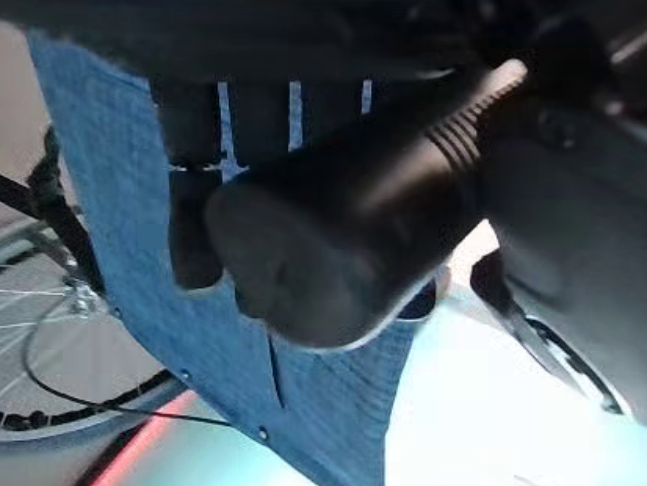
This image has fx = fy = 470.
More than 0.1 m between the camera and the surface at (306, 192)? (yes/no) No
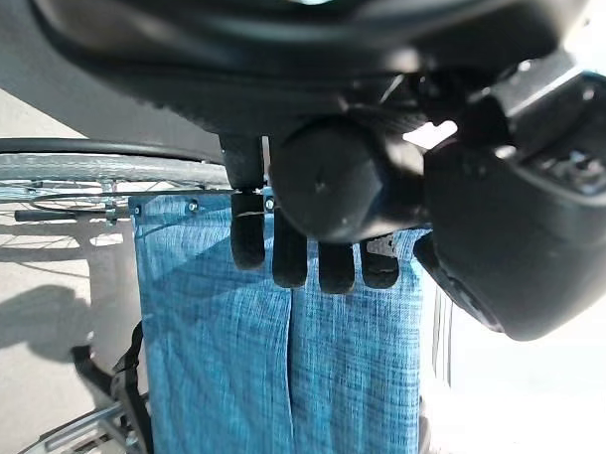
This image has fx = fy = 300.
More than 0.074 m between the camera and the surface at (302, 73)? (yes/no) No
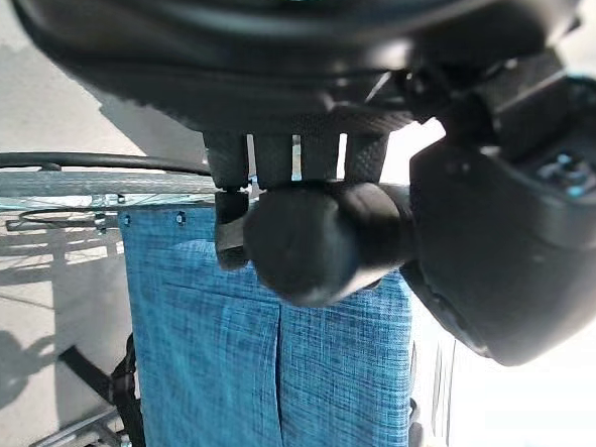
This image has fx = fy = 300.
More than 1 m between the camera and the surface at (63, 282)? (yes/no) No
